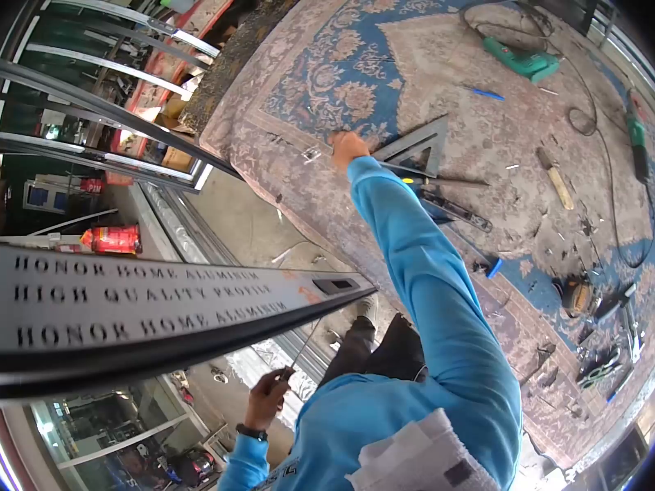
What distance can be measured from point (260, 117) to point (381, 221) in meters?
0.591

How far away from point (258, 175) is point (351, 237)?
0.353 m

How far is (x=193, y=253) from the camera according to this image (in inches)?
76.99

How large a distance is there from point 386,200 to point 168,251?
2.237 m

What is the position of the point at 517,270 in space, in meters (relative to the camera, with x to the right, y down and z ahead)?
(0.435, 0.052, 0.454)

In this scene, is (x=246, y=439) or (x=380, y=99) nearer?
(x=246, y=439)

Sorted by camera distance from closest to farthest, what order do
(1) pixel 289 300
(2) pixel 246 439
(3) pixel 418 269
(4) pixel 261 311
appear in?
(4) pixel 261 311, (1) pixel 289 300, (3) pixel 418 269, (2) pixel 246 439

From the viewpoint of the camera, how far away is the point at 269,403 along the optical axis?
445 mm

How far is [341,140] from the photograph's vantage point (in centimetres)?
51.2

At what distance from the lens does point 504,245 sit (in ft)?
1.544

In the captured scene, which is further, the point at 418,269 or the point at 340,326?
the point at 340,326

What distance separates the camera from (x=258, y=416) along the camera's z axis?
415 mm

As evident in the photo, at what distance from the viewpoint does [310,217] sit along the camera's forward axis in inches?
26.29

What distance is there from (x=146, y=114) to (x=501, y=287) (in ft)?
7.121

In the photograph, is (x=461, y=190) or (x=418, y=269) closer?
(x=418, y=269)

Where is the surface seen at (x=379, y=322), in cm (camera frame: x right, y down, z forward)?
(28.2, 41.6, 130.2)

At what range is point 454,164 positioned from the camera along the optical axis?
517 millimetres

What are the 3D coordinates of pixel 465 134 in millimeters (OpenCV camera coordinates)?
(337, -272, 504)

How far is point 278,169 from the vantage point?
70.7cm

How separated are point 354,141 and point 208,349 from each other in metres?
0.501

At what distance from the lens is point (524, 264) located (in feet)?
1.474

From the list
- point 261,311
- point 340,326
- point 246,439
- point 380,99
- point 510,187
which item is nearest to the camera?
point 261,311

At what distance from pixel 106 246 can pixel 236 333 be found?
9.789 feet
